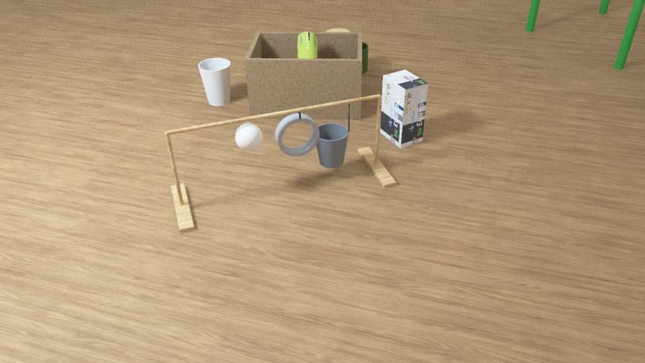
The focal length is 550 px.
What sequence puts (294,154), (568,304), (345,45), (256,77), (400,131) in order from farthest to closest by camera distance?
(345,45), (256,77), (400,131), (294,154), (568,304)

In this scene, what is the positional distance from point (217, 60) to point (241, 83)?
0.454 ft

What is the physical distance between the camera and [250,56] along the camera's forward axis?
142.6 centimetres

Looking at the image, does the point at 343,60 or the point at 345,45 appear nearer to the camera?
the point at 343,60

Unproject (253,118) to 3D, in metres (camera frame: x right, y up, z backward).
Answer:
(-0.139, 0.127, -1.111)

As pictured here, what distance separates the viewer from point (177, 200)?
1185 mm

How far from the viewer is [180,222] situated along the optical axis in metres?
1.123

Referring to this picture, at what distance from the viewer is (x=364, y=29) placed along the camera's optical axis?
2.038 m

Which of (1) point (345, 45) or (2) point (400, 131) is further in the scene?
(1) point (345, 45)

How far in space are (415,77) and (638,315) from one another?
0.691 metres

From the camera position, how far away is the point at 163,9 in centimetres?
226.6

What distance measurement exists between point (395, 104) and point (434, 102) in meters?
0.278

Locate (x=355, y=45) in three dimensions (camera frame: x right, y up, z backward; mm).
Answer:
(95, 385, -1559)

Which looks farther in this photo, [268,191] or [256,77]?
[256,77]

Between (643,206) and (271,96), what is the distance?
2.990ft

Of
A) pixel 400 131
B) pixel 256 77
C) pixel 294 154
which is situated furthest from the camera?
pixel 256 77

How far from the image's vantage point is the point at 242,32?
80.36 inches

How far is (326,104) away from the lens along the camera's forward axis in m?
1.150

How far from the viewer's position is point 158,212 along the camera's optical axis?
1171 millimetres

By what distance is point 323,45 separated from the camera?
1.564 m

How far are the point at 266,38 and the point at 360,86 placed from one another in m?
0.332

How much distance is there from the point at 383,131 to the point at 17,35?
1500 mm

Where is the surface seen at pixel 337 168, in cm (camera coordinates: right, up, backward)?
(3.5, 3.1, -129.7)
